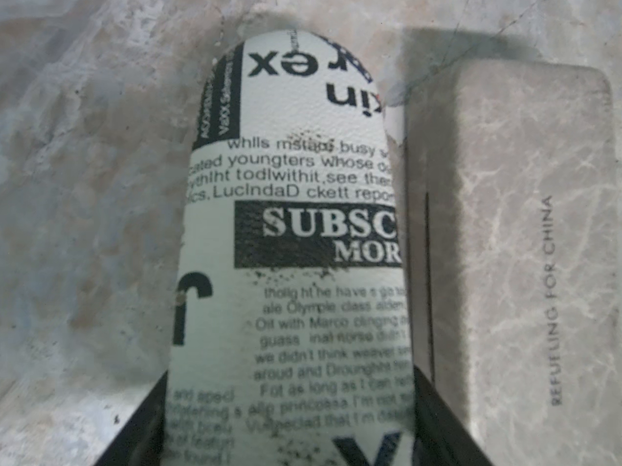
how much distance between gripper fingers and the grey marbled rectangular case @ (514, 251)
8.5cm.

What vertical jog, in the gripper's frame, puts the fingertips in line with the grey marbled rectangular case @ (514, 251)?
Up 2.1cm.

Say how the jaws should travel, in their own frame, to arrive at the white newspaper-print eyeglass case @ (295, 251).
Right 0.1cm / up 3.6cm / forward 0.9cm.

